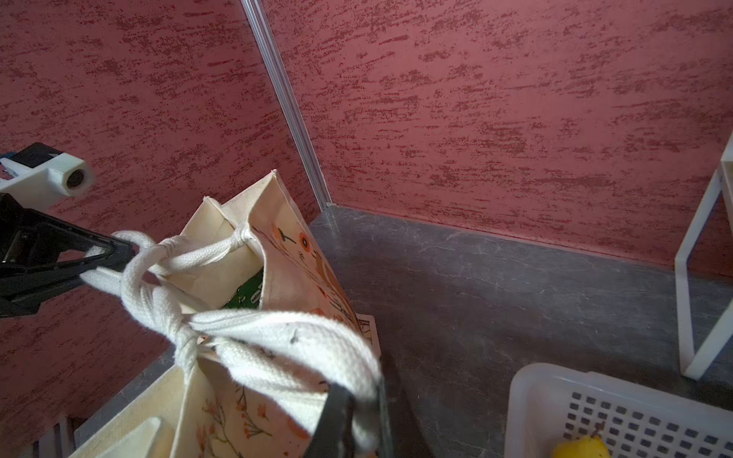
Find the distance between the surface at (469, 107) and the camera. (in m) I'd estimate 0.471 meters.
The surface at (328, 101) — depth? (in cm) Its depth is about 66.0 centimeters.
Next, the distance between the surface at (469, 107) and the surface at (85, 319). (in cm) My estimate is 80.5 centimeters.
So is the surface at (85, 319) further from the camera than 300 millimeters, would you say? yes
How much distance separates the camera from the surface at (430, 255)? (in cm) 56.5 centimeters from the camera.
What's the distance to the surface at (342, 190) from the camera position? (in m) Roughly 0.832 meters.
